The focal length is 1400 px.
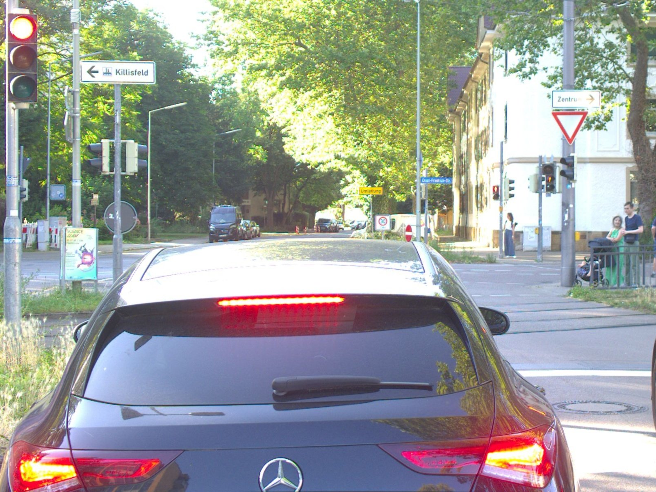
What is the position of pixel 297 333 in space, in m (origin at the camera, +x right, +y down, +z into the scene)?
(-0.09, 0.25, 4.10)

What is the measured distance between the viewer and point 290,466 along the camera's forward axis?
372 cm

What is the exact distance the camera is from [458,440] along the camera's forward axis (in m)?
3.70

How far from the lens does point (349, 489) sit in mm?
3580

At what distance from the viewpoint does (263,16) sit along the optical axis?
6456 centimetres

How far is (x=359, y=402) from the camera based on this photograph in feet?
12.3

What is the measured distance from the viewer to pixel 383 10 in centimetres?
7003

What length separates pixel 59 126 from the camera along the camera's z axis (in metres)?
66.1

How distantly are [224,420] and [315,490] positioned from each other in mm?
333

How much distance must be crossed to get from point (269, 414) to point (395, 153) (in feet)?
195

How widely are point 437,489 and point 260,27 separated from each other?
6311 cm

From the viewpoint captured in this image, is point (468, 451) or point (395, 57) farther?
point (395, 57)

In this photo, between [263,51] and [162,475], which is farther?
[263,51]

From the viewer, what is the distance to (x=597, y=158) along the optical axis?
2290 inches

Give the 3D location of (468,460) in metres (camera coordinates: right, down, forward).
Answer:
(0.37, 0.56, 3.68)

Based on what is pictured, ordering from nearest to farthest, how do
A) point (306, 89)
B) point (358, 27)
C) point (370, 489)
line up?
point (370, 489) → point (358, 27) → point (306, 89)

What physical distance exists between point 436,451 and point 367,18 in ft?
205

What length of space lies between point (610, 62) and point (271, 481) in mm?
45262

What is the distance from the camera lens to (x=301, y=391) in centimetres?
384

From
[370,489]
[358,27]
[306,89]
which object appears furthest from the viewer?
[306,89]

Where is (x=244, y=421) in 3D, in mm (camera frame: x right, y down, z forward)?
(-218, 457, 3696)

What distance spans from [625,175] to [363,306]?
182 feet
